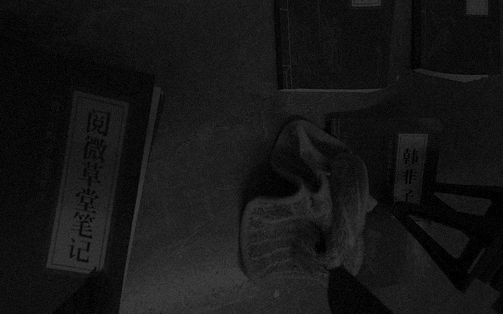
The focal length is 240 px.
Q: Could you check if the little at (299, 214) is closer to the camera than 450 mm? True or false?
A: true
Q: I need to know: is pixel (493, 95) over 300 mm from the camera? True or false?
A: true
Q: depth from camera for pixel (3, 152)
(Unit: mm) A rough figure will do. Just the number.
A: 115
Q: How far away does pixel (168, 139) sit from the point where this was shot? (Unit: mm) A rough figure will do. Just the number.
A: 186
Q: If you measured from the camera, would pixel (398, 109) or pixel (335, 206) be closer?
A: pixel (335, 206)
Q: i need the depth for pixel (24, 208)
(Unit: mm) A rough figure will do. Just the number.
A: 119
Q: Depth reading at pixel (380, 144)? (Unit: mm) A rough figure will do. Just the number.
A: 294
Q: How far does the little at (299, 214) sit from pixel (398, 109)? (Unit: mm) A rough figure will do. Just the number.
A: 201
